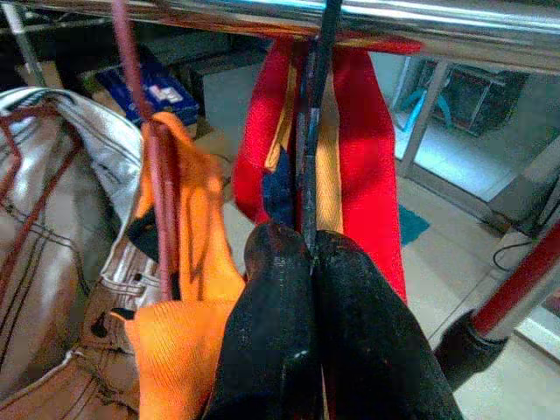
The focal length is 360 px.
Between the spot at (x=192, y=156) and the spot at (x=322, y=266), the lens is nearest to the spot at (x=322, y=266).
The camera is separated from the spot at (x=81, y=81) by 0.911 m.
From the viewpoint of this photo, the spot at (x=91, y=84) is 0.921 m away.
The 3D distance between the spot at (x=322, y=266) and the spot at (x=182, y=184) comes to 0.152 m.
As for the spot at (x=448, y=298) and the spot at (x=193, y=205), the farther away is the spot at (x=448, y=298).
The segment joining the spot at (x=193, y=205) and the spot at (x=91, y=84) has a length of 0.900 m.
